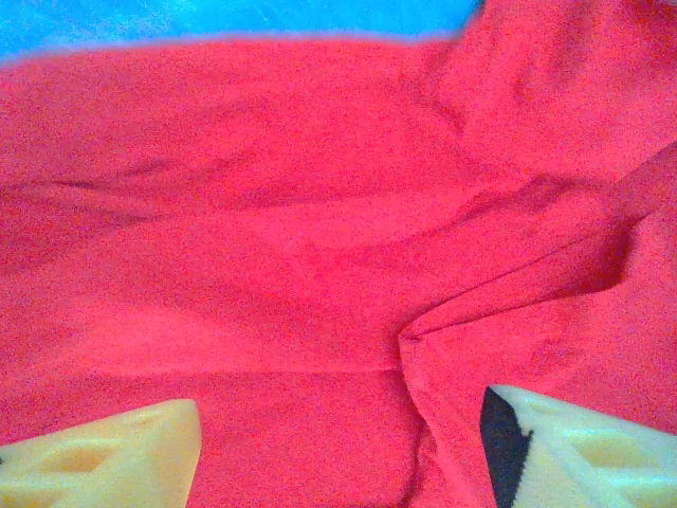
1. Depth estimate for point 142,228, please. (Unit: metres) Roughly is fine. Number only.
0.19
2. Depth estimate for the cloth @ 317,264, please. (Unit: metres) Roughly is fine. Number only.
0.21
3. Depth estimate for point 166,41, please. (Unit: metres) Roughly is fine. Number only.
0.19
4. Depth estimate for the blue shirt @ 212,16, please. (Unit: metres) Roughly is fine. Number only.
0.20
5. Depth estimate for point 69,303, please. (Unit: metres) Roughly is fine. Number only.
0.18
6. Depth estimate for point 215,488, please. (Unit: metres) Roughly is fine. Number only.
0.20
